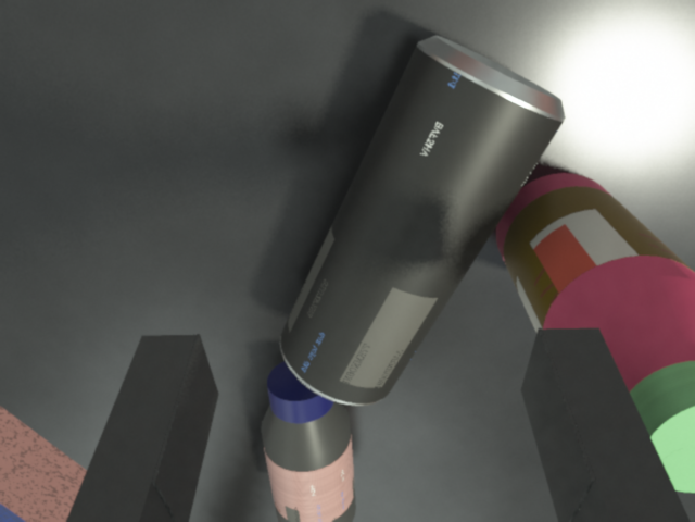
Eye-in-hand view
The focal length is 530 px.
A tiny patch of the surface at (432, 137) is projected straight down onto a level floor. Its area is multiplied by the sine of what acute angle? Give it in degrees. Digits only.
59
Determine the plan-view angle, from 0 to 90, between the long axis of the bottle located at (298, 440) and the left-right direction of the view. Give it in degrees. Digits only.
87
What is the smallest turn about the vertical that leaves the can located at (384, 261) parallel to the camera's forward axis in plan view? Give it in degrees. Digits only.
20
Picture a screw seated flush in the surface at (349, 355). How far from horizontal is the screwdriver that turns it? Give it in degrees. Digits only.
82
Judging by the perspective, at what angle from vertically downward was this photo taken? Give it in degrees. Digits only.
29
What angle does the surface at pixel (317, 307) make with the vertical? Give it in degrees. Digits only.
39
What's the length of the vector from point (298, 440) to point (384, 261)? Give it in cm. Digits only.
11
